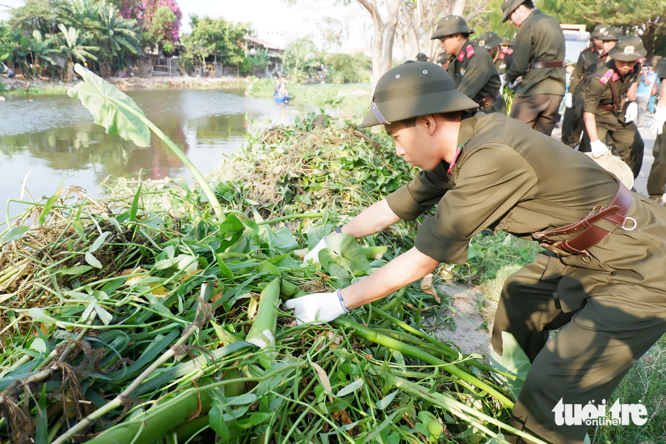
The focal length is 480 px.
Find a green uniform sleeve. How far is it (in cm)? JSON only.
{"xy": [475, 201], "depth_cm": 126.6}
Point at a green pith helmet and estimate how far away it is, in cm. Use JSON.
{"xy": [415, 94], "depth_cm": 131.5}
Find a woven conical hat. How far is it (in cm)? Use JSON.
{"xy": [615, 167], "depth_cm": 286.2}
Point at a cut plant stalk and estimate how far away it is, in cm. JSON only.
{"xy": [128, 125], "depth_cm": 163.1}
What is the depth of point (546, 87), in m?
3.38
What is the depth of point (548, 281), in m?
1.59
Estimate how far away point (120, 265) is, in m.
1.42
